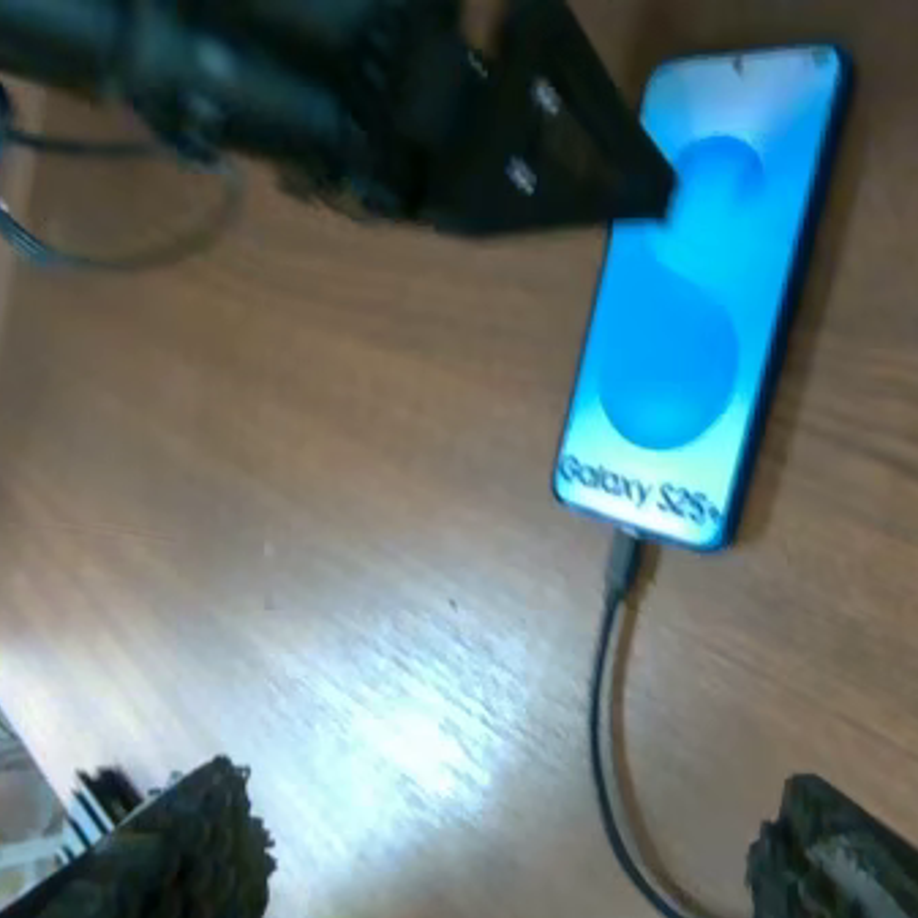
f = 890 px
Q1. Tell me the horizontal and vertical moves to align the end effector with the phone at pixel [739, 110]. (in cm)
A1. 7.0 centimetres right and 6.4 centimetres up

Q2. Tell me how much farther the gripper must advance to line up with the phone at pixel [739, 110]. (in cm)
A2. 23.7 centimetres

